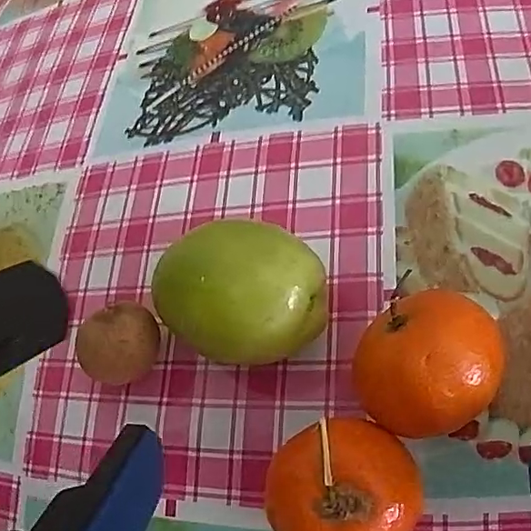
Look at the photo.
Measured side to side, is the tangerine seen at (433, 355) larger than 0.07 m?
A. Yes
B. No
B.
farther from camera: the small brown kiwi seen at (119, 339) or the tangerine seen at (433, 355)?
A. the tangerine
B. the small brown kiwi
B.
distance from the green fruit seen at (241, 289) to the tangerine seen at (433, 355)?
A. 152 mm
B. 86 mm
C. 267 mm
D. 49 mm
D.
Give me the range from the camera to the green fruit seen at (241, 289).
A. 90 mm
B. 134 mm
B.
